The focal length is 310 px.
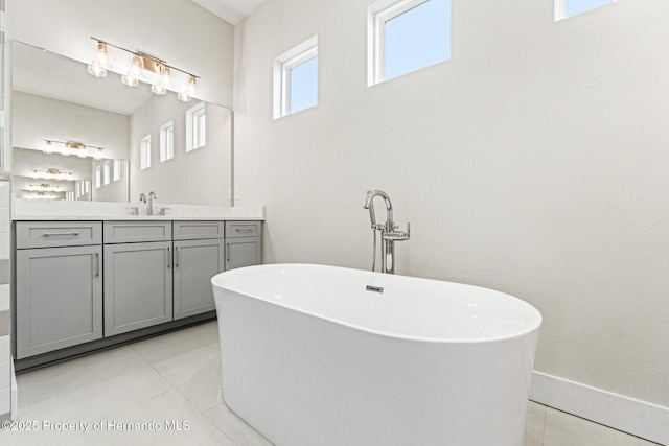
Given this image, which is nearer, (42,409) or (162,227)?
(42,409)

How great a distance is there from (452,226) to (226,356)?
1.37 metres

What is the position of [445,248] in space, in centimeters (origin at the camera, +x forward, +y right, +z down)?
(178, 65, 15)

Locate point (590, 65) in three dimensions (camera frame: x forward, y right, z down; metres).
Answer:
(1.35, 1.13, -0.70)

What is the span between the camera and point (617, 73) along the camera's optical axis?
1.29m

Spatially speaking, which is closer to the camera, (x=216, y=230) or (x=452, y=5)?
(x=452, y=5)

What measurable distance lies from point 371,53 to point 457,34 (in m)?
0.62

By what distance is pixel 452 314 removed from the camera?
1406 mm

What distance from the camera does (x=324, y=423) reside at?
3.36ft

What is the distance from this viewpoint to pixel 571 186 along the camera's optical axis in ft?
4.59

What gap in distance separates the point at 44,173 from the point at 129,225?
69 centimetres

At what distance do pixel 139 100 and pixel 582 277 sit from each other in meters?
3.25

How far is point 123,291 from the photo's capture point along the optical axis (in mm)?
2039

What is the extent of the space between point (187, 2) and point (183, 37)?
0.33 metres

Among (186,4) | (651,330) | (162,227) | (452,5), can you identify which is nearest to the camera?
(651,330)

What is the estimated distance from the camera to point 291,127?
8.71 feet

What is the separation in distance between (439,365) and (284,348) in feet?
1.88

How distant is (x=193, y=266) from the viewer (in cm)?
242

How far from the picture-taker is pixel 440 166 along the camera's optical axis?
1.80m

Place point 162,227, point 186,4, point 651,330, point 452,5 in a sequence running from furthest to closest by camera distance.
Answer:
1. point 186,4
2. point 162,227
3. point 452,5
4. point 651,330

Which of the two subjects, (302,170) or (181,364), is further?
(302,170)

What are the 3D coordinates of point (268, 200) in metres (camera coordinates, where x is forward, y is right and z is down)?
(2.88, -0.62, -0.22)

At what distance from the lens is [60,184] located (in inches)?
84.8
